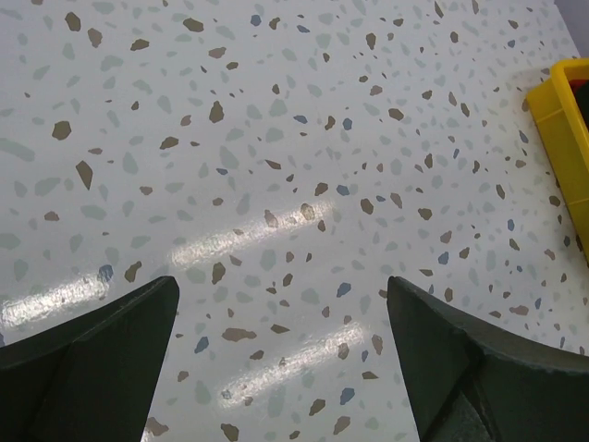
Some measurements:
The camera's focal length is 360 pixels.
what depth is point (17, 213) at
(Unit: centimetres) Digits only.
29.9

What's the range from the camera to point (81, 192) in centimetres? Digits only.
31.7

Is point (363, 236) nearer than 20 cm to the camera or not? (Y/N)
N

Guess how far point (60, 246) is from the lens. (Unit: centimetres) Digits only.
30.3

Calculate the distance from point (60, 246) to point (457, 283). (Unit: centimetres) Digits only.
40.6

